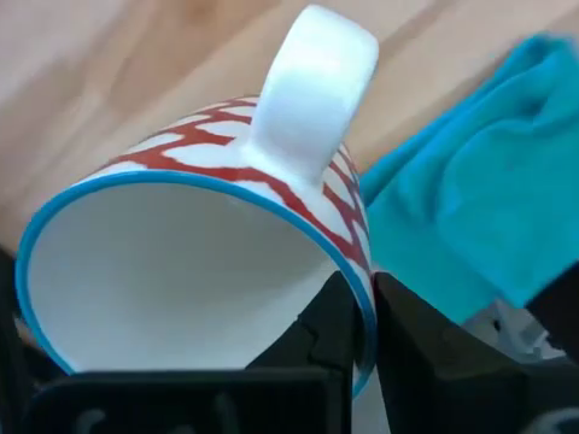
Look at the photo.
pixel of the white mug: (194, 259)
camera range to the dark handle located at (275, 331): dark handle not found
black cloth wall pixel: not in view
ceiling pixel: no ceiling in this image
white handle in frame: YES
